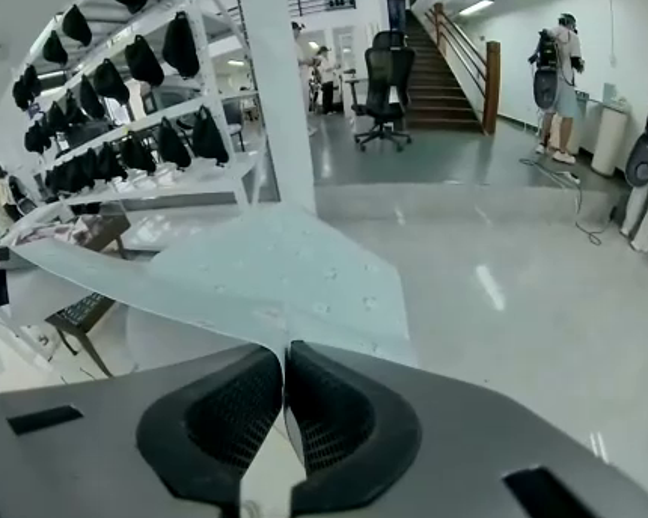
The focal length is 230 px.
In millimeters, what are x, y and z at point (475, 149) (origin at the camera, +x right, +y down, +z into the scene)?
(1631, -1092, 2051)

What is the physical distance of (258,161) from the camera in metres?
1.342

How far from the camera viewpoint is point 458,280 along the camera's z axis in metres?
1.221

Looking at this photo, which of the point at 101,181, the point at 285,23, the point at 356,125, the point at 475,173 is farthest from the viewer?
the point at 356,125

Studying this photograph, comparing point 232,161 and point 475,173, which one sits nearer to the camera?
point 232,161

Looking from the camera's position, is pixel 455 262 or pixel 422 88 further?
pixel 422 88

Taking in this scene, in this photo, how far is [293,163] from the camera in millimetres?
1378

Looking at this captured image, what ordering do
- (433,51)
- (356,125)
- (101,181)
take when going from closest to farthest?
(101,181), (356,125), (433,51)

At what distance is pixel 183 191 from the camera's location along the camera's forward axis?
1060 mm

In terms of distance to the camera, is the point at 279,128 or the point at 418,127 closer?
the point at 279,128

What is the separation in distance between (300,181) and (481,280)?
1.267m

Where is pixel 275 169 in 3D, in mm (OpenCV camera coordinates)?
(-312, -582, 1381)

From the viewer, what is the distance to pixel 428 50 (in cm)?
308.1

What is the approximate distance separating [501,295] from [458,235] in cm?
53.0

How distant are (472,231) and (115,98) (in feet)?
7.655

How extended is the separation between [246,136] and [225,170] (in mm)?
1286

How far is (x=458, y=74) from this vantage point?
286.3 cm

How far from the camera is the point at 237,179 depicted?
0.998 metres

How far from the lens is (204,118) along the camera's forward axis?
0.761 m

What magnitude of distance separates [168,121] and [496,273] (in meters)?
1.940

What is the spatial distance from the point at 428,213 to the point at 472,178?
0.445 metres

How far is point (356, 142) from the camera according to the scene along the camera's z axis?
2439mm

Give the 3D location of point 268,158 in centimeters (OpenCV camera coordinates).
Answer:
(-35.1, -65.1, 135.9)
